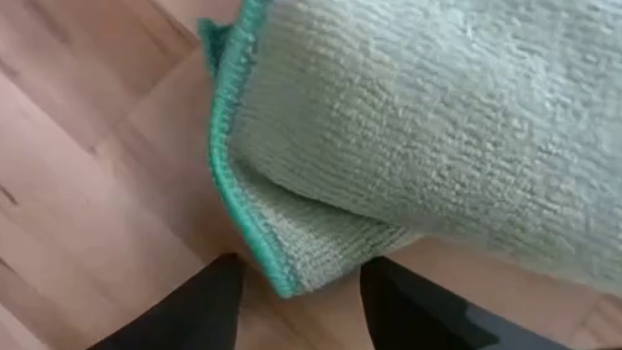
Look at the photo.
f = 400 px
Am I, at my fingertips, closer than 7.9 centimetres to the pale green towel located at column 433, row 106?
Yep
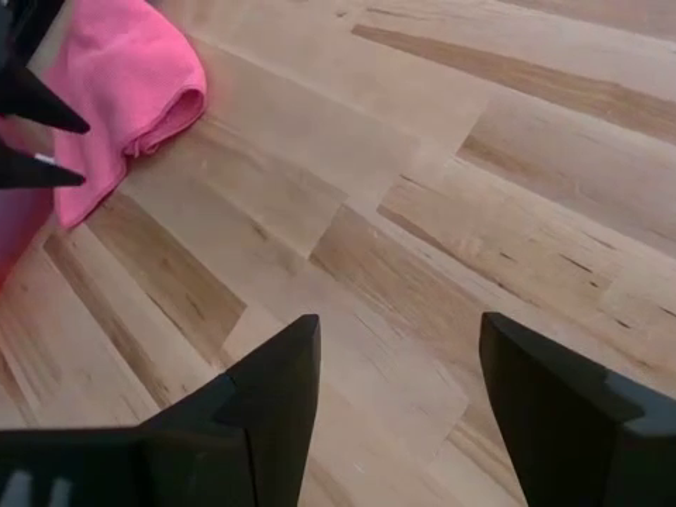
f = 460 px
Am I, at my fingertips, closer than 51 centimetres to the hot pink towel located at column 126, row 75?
Yep
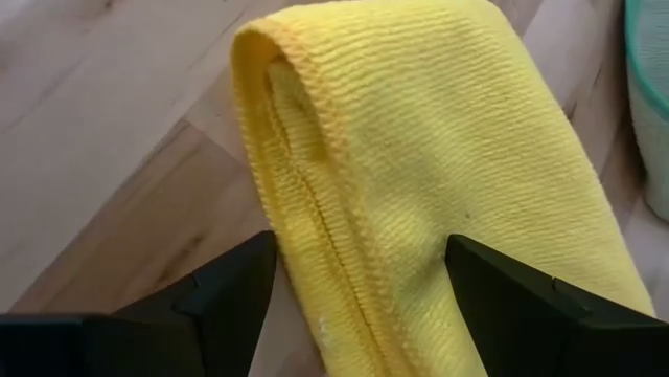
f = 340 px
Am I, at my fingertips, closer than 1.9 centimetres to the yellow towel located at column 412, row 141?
Nope
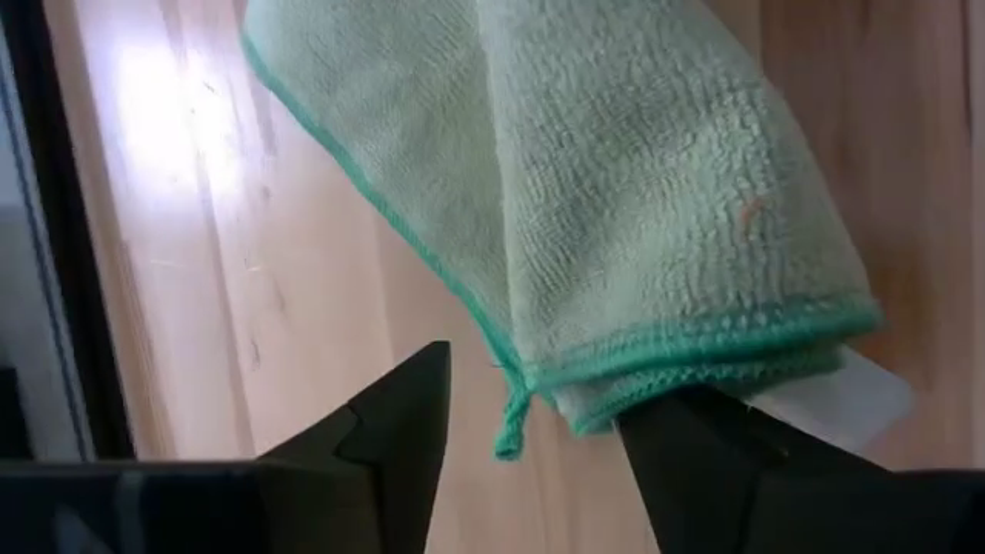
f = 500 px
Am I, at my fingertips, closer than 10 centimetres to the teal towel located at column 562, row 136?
Yep
